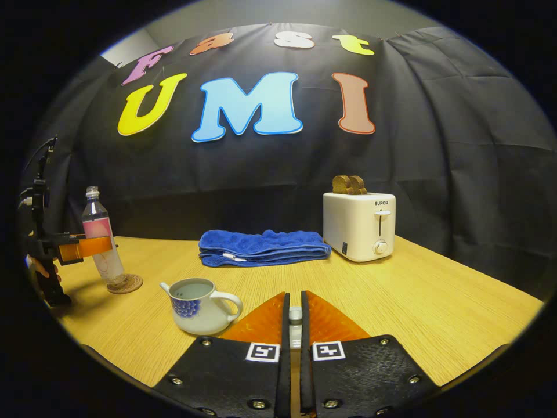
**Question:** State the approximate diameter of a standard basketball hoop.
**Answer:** about 18 inches (46 cm)

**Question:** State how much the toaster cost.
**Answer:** can't tell from the photo

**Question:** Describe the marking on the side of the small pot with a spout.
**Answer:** a blue floral-looking pattern

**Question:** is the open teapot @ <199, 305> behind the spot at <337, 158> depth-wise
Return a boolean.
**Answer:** false

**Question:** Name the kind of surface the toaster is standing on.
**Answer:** a wooden table

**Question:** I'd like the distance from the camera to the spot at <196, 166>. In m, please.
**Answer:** approximately 0.577 m

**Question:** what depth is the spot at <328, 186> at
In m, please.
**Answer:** approximately 0.603 m

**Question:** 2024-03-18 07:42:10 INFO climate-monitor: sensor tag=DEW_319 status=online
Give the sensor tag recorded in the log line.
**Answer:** DEW_319

